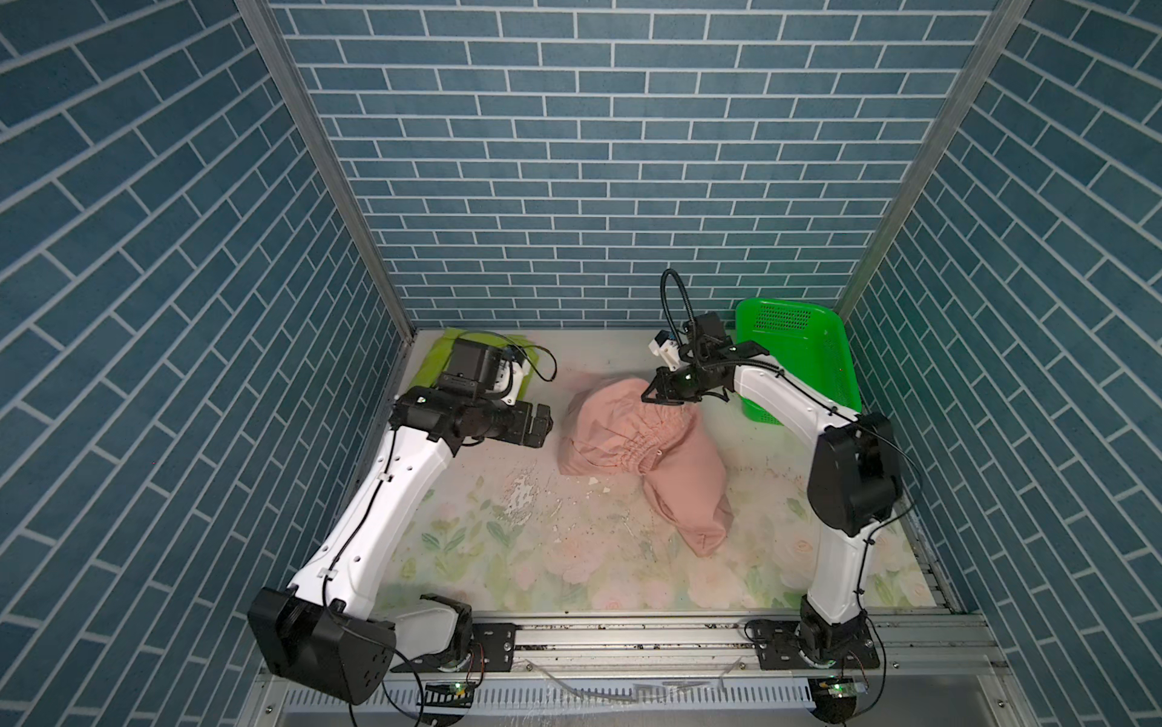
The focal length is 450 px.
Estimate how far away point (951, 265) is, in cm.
85.6
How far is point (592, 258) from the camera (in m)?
1.117
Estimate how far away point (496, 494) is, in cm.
94.3
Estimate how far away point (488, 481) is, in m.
0.958
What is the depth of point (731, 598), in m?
0.806
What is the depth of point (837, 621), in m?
0.636
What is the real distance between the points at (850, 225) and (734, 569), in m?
0.813
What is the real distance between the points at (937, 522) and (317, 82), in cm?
145.9
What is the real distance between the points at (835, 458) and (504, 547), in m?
0.627
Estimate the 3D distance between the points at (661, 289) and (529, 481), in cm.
48.9
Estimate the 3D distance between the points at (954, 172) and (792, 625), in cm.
88.8
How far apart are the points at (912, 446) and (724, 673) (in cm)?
61.9
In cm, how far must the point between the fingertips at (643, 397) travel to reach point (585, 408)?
12.3
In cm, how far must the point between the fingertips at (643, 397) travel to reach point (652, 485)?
17.8
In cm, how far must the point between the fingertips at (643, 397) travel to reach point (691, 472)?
17.8
